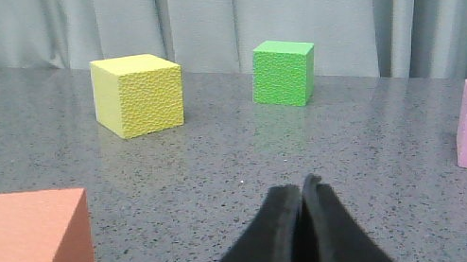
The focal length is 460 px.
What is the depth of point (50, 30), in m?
0.65
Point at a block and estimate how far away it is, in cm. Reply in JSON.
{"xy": [138, 93], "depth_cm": 41.3}
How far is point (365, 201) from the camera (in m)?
0.32
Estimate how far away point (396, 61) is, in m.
0.65
